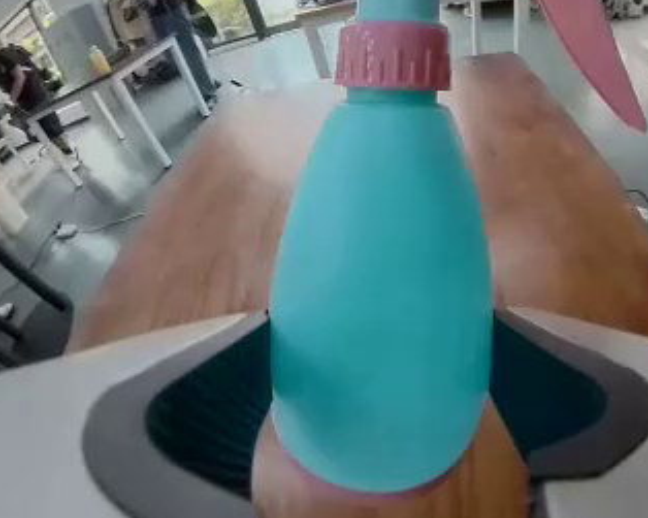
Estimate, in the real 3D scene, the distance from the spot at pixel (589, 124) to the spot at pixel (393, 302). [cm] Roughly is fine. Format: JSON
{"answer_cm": 197}

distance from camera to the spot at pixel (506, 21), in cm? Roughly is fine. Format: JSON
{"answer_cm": 216}

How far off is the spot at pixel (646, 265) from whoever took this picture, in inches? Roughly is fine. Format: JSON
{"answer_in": 7}

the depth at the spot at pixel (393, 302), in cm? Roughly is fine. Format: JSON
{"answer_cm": 9}

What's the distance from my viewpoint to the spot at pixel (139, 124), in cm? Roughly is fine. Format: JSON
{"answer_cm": 176}

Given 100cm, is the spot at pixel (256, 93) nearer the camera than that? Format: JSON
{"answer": true}

